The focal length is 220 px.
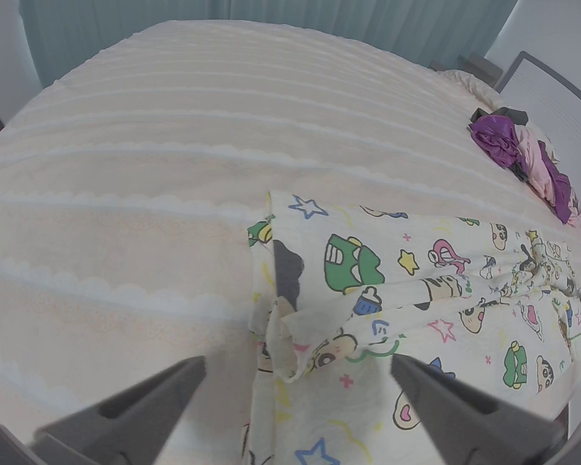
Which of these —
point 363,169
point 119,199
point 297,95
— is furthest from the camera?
point 297,95

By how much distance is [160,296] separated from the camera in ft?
0.41

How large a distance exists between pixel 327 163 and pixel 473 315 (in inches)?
8.11

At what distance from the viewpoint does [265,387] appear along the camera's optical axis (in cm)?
10.1

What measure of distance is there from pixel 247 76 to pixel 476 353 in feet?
1.60

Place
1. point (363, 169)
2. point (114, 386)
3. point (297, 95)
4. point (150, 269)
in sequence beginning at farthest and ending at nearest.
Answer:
point (297, 95) → point (363, 169) → point (150, 269) → point (114, 386)

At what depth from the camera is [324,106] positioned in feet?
1.02

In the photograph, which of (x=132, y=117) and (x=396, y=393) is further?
(x=132, y=117)

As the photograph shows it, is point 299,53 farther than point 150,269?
Yes

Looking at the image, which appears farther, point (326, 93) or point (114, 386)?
point (326, 93)

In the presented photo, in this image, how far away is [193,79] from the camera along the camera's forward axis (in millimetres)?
314

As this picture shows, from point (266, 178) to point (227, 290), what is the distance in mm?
110

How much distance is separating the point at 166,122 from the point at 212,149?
0.286ft

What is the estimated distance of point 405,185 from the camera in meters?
0.24

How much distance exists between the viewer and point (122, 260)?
5.26 inches

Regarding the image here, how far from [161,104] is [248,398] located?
34.7 cm

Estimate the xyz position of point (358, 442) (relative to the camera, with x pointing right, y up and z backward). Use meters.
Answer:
(0.040, -0.122, -0.091)

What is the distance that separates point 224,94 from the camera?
28.8 centimetres

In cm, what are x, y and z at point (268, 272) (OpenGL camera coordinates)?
(-1.5, -2.8, -14.8)

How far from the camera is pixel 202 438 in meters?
0.08

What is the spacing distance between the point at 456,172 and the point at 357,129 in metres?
0.17

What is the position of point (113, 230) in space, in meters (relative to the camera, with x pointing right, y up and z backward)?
(-0.139, 0.004, -0.145)

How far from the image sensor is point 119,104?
0.25 metres
